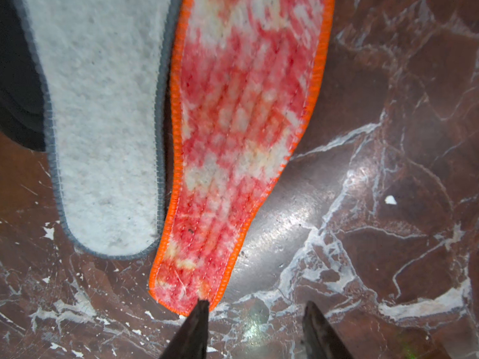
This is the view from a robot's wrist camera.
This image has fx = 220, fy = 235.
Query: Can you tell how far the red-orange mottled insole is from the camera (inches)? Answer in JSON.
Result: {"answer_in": 3.9}
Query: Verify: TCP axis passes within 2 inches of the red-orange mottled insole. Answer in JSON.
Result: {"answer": false}
